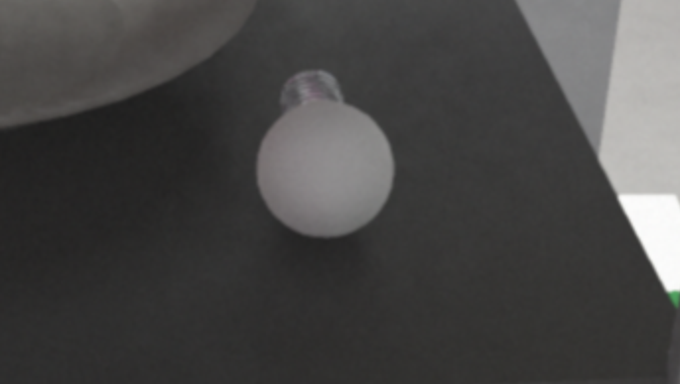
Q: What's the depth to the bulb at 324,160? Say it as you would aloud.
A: thirty-four centimetres
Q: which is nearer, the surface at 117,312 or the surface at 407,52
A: the surface at 117,312
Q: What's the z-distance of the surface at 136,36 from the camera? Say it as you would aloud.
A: forty-two centimetres
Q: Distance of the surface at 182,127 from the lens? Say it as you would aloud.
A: forty centimetres
